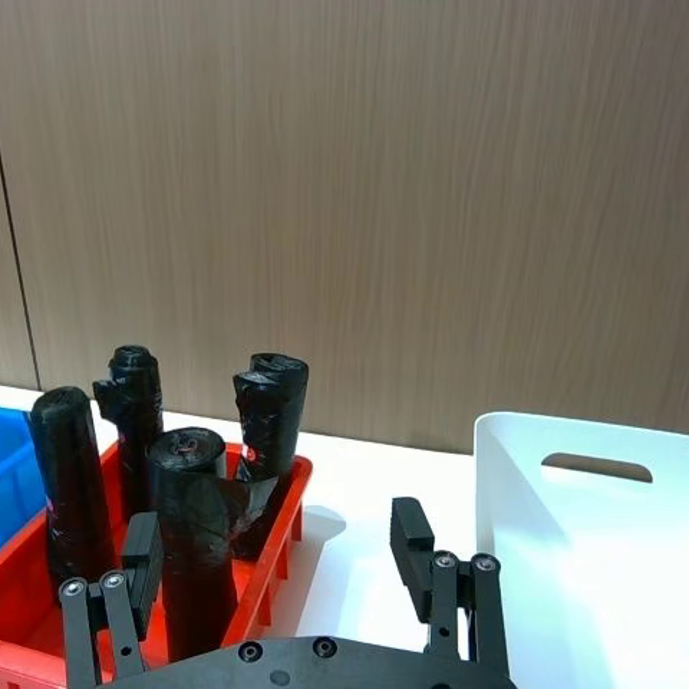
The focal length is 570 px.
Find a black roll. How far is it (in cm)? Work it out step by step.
Pixel: (79, 546)
Edge pixels: (46, 491), (102, 482)
Size in pixels = sqrt((102 - 46)^2 + (491 - 482)^2) = 57 px
True size ≈ 3.7 cm
Depth = focal length * true size / size in pixels = 570 * 3.7 / 57 = 37.0 cm
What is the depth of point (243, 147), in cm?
56.7
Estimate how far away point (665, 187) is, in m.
0.468
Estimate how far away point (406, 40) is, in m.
0.489
